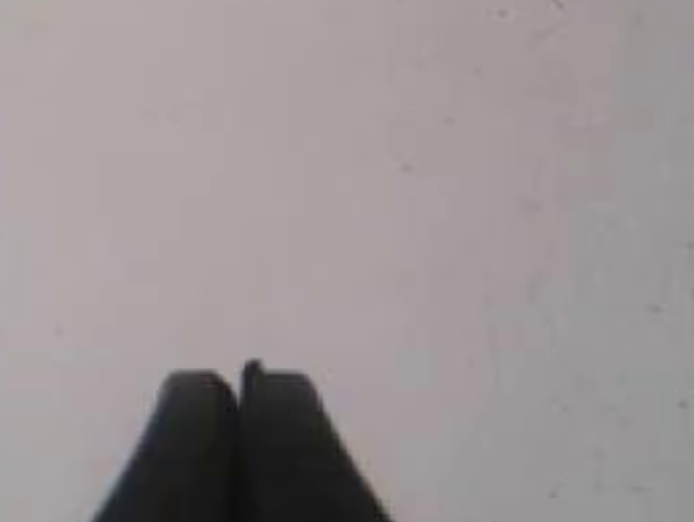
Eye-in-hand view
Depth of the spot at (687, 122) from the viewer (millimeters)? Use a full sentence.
The depth of the spot at (687, 122) is 320 mm.

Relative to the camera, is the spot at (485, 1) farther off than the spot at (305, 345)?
Yes

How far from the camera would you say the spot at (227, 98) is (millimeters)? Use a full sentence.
Along the camera's viewing axis, the spot at (227, 98) is 327 mm out.

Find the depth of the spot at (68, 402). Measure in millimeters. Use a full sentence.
The distance from the camera to the spot at (68, 402) is 269 mm.

